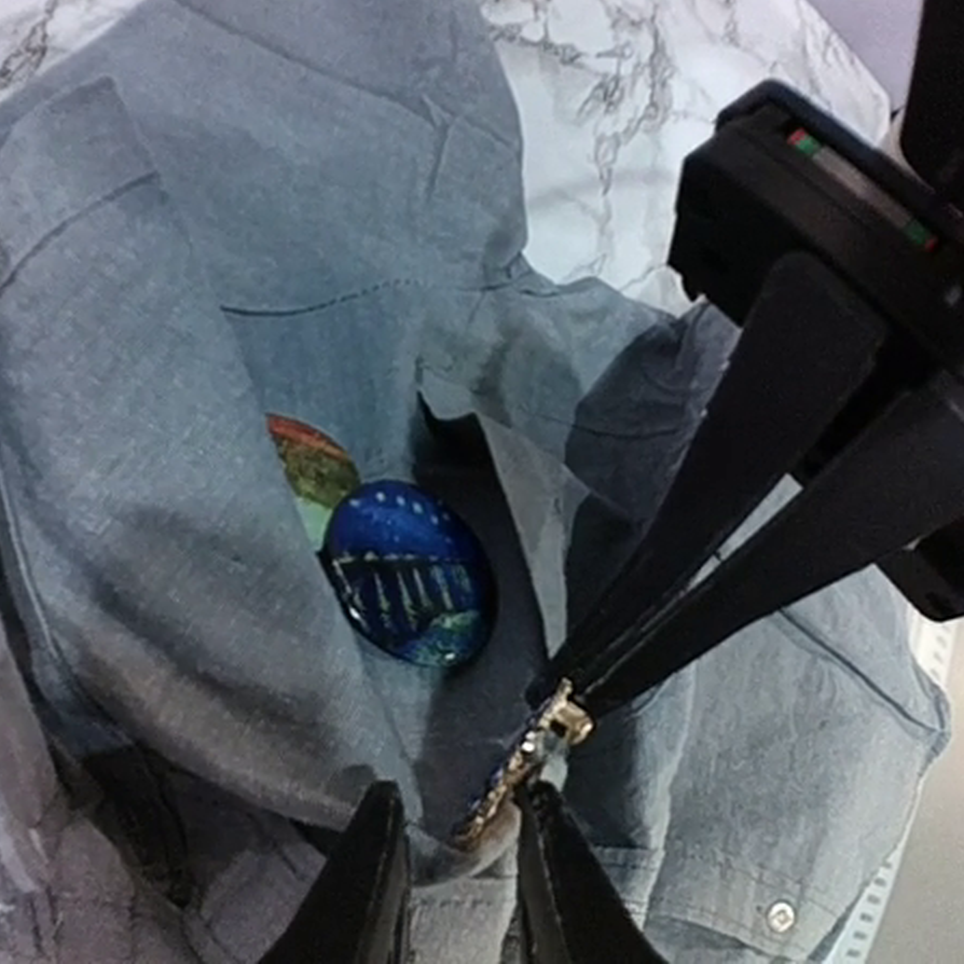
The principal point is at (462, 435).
Q: Assuming camera axes x right, y up, z backward, what's the position vector of the blue badge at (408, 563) with respect to the gripper fingertips, in centimeters?
A: (-1.1, 2.6, -5.8)
